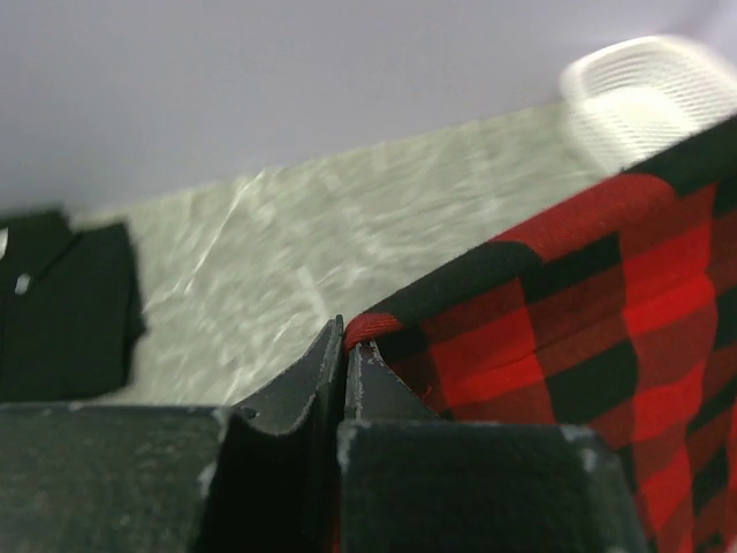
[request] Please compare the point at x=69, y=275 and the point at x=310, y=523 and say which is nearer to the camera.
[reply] point at x=310, y=523
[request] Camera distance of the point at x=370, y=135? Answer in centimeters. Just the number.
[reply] 65.3
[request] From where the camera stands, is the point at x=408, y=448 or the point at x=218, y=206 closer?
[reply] point at x=408, y=448
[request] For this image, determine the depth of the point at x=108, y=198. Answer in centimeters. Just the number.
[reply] 59.1
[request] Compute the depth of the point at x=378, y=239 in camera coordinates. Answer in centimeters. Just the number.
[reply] 59.6
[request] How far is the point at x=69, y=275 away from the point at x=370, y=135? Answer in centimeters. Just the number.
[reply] 42.7
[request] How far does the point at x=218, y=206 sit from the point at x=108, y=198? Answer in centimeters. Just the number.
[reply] 14.1
